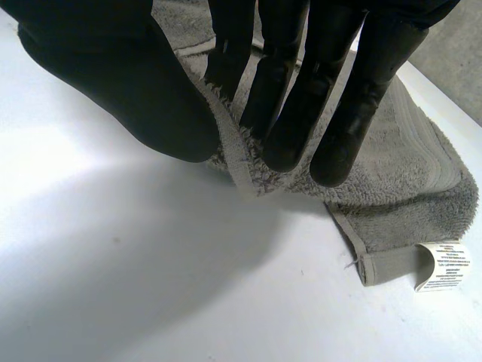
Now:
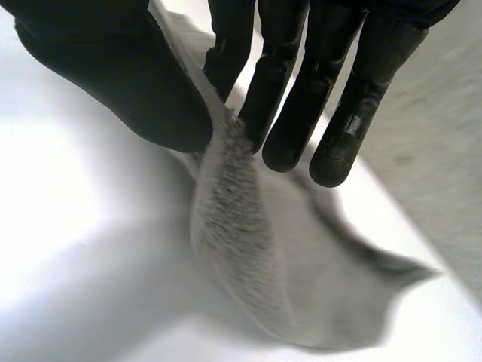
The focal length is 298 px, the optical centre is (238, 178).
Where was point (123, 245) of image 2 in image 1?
hidden
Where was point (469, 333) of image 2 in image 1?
out of view
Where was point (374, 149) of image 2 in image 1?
[470, 88]
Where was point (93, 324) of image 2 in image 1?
[275, 222]
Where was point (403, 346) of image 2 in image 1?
out of view
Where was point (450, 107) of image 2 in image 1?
out of view
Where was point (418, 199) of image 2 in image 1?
out of view
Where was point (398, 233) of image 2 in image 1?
out of view
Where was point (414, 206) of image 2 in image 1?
out of view
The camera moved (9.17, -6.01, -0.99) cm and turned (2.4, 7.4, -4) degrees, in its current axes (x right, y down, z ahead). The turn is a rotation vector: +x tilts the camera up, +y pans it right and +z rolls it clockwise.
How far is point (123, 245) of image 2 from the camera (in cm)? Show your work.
Same point in image 1: hidden, so can't triangulate
Estimated depth ≈ 22.9 cm
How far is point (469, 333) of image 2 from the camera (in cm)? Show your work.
Same point in image 1: out of view, so can't triangulate
Estimated depth ≈ 48.9 cm
